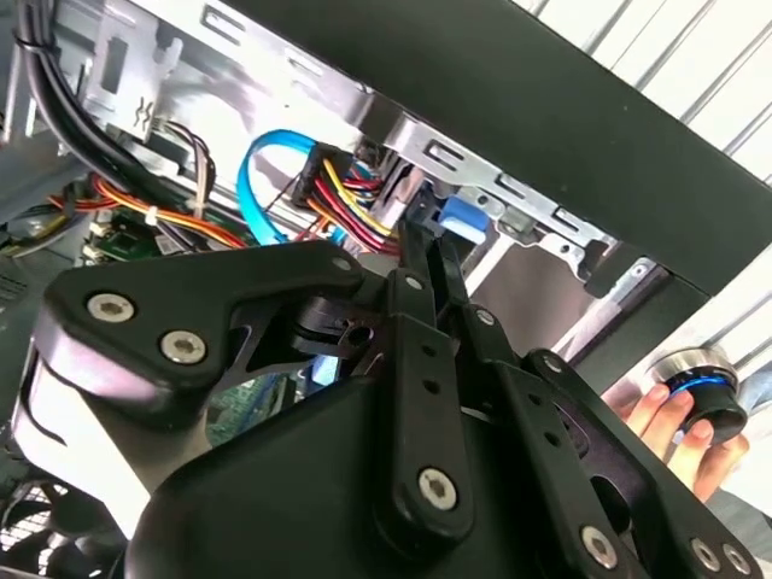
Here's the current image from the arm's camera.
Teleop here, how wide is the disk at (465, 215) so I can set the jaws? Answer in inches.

Probably around 0.4 inches.

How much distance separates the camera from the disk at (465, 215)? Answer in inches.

It's roughly 6.3 inches from the lens.

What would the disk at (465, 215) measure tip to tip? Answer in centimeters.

Around 1.7 centimeters long.

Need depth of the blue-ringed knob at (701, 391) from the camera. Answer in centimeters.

36.9 centimeters from the camera.

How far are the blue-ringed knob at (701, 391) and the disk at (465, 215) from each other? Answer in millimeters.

The distance is about 322 millimeters.

